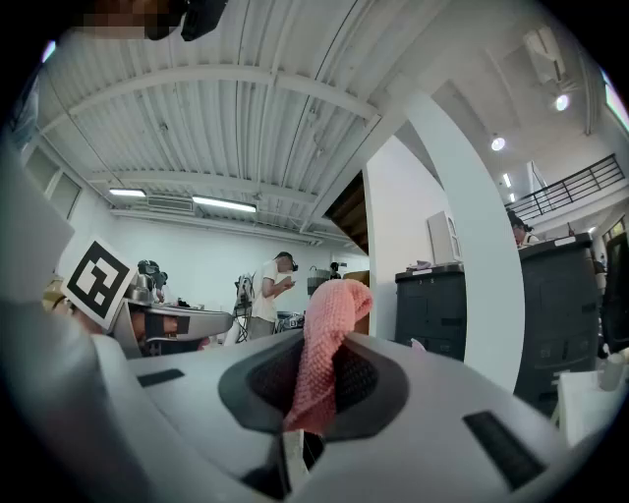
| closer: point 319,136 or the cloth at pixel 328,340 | cloth at pixel 328,340 |
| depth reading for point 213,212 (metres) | 3.38 |
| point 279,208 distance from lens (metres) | 3.24 |
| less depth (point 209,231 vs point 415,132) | point 415,132 |
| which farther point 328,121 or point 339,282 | point 328,121 |
